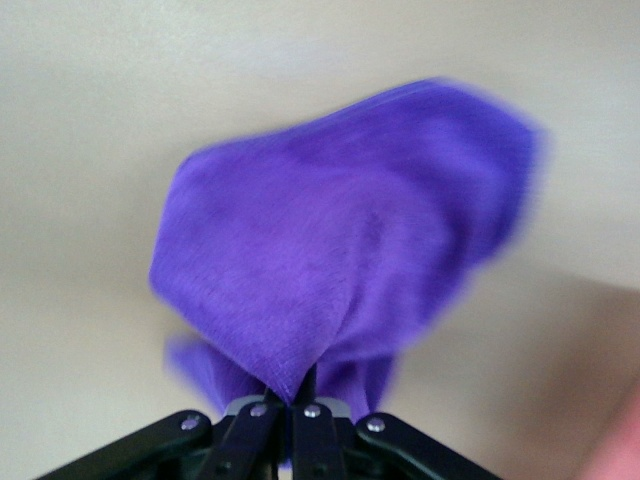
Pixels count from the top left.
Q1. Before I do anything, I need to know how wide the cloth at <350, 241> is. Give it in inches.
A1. 7.2

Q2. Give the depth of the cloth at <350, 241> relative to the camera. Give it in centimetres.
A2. 19.2

